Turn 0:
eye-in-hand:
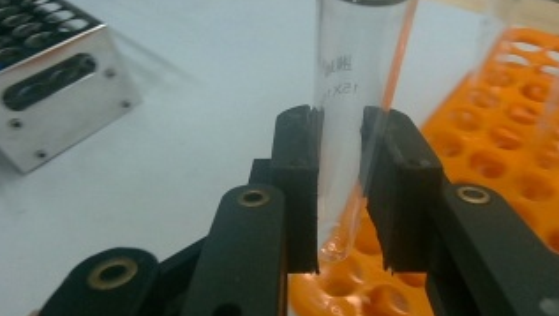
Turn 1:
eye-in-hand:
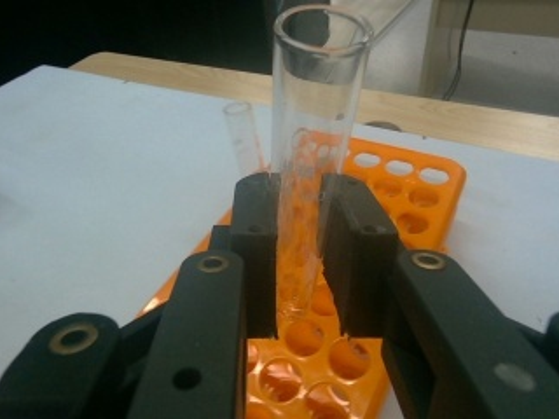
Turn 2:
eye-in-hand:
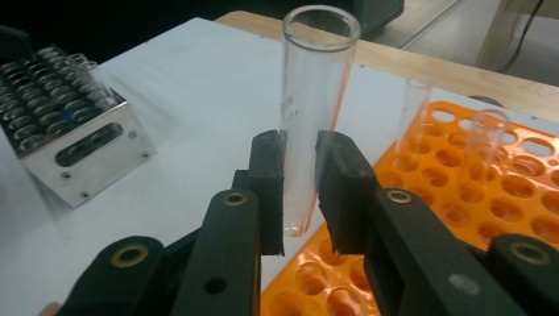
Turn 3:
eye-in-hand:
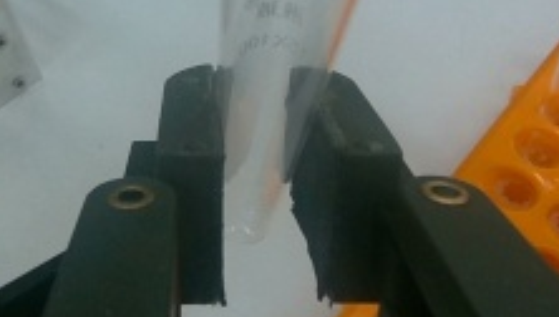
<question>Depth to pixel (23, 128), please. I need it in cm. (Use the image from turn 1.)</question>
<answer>46.0</answer>
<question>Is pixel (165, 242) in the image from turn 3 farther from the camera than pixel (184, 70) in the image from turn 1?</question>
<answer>No</answer>
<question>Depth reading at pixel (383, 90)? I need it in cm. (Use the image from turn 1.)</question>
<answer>175.6</answer>
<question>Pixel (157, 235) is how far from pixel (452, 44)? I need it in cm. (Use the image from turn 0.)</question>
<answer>28.5</answer>
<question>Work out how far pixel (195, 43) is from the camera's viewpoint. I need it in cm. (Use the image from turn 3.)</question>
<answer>32.1</answer>
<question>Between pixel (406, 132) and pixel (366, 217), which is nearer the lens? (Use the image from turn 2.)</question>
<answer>pixel (366, 217)</answer>
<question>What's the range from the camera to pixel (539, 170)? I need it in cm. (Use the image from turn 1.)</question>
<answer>30.8</answer>
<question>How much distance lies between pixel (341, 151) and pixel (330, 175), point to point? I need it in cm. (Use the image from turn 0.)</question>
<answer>0.7</answer>
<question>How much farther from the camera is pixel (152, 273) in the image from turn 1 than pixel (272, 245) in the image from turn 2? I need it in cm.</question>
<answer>19.4</answer>
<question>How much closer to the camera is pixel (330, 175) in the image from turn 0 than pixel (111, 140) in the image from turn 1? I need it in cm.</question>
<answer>33.0</answer>
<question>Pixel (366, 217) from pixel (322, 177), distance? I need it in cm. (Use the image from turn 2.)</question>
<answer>1.9</answer>
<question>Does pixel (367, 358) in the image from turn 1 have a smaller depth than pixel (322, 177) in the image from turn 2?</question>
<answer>No</answer>
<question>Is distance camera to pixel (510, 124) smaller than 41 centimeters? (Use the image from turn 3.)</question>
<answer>Yes</answer>
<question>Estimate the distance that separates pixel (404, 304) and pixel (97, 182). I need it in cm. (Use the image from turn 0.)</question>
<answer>22.4</answer>
